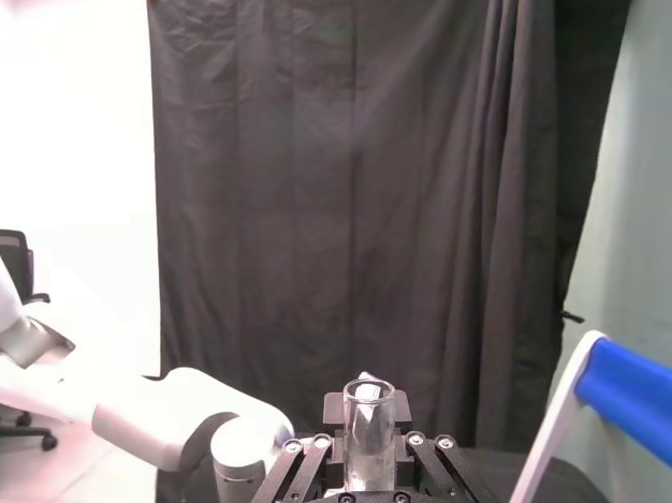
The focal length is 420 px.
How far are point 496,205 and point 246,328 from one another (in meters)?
0.846

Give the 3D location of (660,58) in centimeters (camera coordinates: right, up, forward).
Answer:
(72.6, 43.2, 93.5)

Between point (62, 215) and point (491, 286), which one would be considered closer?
point (491, 286)

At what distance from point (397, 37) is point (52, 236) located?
7.357 ft

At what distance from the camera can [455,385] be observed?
3.265 feet

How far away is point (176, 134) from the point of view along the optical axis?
139.8 cm

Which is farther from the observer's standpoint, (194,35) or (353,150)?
(194,35)

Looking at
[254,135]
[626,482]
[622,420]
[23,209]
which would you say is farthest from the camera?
[23,209]

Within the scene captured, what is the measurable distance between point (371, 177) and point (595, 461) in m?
0.955

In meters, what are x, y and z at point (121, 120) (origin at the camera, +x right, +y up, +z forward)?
(-1.144, 0.700, 2.263)

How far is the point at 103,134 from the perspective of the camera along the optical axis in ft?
7.533

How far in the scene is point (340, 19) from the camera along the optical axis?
122.5 centimetres

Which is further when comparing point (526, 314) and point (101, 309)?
point (101, 309)

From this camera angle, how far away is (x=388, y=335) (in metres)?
1.227

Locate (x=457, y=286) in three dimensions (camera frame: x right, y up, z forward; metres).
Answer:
(0.292, -0.085, 1.007)

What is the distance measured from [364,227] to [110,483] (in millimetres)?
1499

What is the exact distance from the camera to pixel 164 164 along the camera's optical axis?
4.627 ft

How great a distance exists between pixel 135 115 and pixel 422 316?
1.918 metres

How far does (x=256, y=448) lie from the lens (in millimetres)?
396

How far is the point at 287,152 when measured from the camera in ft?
4.210

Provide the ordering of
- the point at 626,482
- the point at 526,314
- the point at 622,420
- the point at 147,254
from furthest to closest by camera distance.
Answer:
the point at 147,254 > the point at 526,314 > the point at 626,482 > the point at 622,420

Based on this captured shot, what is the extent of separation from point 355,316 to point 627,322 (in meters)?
0.694

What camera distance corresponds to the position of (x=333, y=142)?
1.239 m
